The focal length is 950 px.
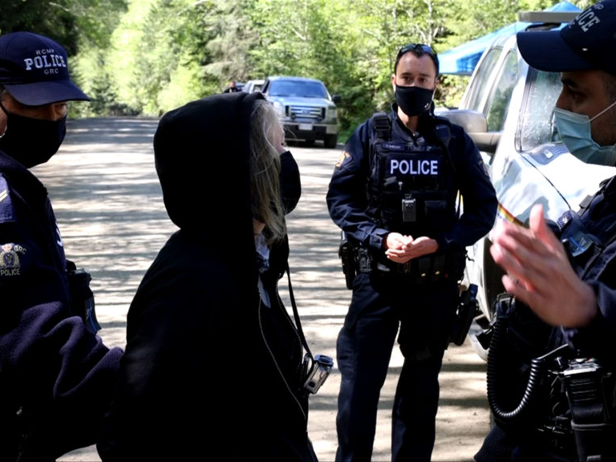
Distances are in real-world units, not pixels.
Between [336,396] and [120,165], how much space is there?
15.9m

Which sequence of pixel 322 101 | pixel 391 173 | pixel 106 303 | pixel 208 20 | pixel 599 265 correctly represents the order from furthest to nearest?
pixel 208 20 → pixel 322 101 → pixel 106 303 → pixel 391 173 → pixel 599 265

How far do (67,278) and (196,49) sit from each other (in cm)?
5618

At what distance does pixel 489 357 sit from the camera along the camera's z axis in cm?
270

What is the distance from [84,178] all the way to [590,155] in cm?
1675

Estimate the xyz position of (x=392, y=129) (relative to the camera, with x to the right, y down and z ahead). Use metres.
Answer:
(0.43, -0.51, 4.80)

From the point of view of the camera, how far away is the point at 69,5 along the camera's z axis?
34053 mm

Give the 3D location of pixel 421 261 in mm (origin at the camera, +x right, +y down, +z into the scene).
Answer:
(549, 145, 4588)

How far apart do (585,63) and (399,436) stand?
271cm

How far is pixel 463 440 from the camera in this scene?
545 centimetres

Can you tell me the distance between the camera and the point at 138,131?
37.0m

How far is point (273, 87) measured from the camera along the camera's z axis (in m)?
27.2

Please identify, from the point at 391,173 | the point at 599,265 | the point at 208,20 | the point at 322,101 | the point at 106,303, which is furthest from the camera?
the point at 208,20

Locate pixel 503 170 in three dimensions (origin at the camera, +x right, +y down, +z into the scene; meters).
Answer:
(1.16, -0.36, 5.65)

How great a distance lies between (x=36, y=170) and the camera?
65.6 ft

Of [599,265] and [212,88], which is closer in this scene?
[599,265]

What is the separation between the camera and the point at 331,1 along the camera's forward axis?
38029 mm

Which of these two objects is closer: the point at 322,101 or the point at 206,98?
the point at 206,98

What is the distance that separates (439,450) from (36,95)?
327 centimetres

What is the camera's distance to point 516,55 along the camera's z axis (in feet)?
20.6

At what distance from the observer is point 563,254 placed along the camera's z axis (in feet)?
6.02

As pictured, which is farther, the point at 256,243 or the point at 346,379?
the point at 346,379

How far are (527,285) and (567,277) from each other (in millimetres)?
78
